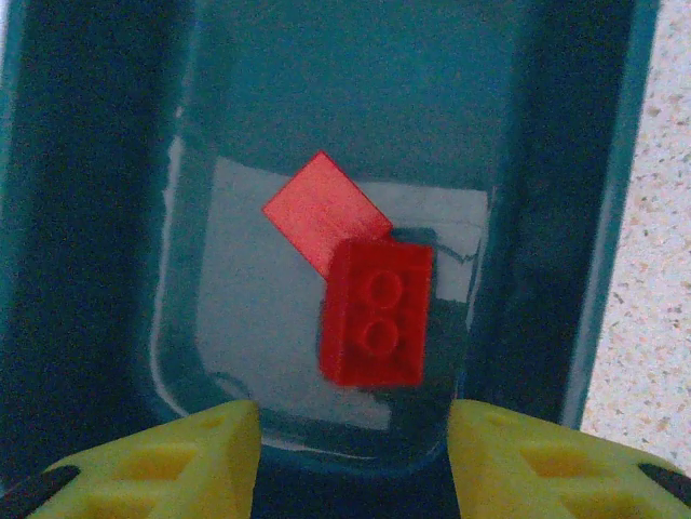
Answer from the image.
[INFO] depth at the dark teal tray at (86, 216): 5.7 inches
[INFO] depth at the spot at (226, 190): 6.8 inches
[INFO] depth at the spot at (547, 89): 5.4 inches
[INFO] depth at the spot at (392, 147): 6.5 inches
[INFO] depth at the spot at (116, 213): 6.2 inches
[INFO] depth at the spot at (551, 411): 4.1 inches
